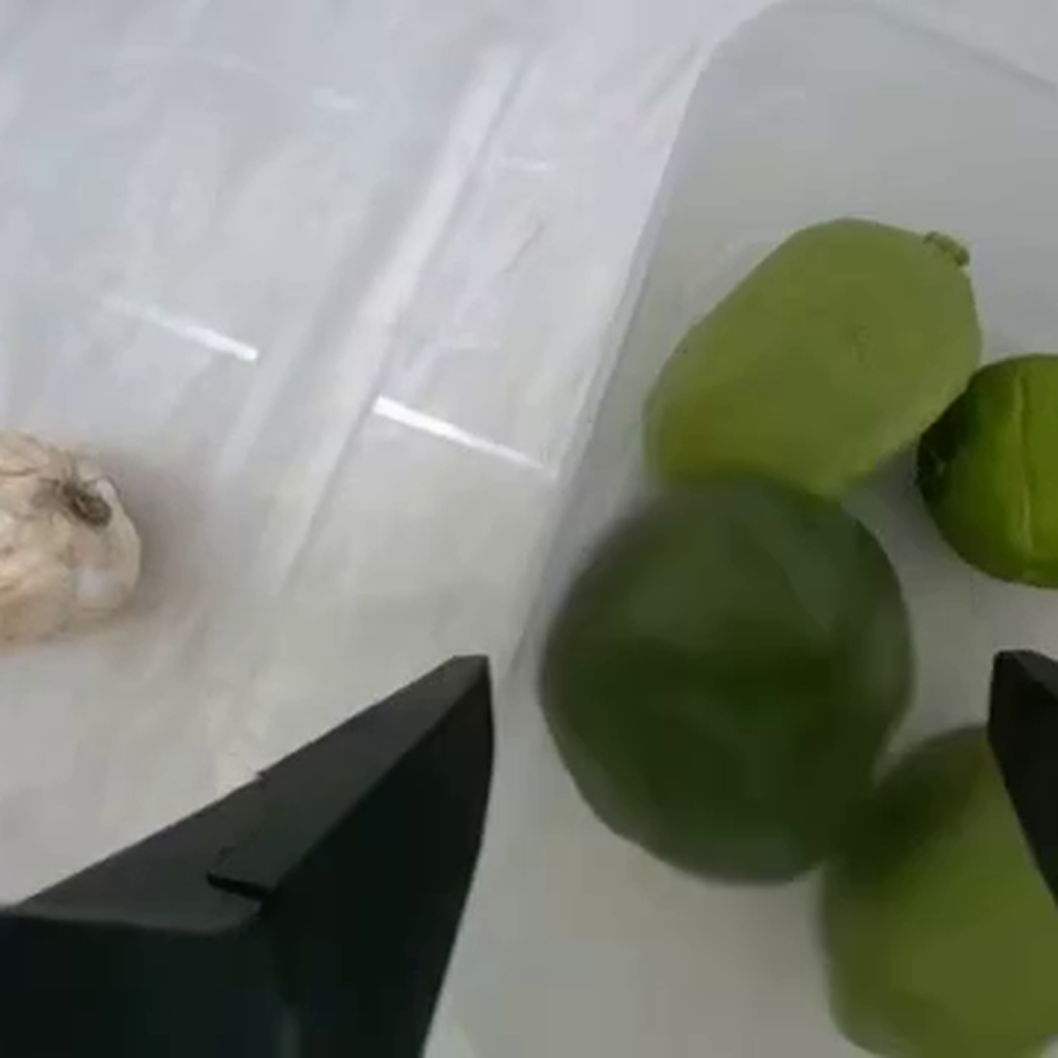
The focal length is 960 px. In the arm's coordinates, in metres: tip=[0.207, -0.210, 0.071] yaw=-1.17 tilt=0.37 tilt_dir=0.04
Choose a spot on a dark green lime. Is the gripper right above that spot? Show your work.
Dark green lime: pixel (727, 677)
Where the gripper would land: (720, 692)
Error right in the picture ≈ 0.002 m
Error up in the picture ≈ 0.002 m
Picture right, in the arm's axes = (cos(yaw), sin(yaw)) = (cos(-1.17), sin(-1.17)) = (0.390, -0.921)
Picture up, in the arm's axes = (-sin(yaw), cos(yaw)) = (0.921, 0.390)
Move = error right × picture right + error up × picture up = 0.002 × (0.390, -0.921) + 0.002 × (0.921, 0.390) = (0.003, -0.001) m
New position = tip + move = (0.207, -0.210) + (0.003, -0.001) = (0.210, -0.211) m
Distance to move = √(0.003² + (-0.001)²) = 0.003 m
Lined up (within 0.02 m)? 0.003 < 0.02, so yes
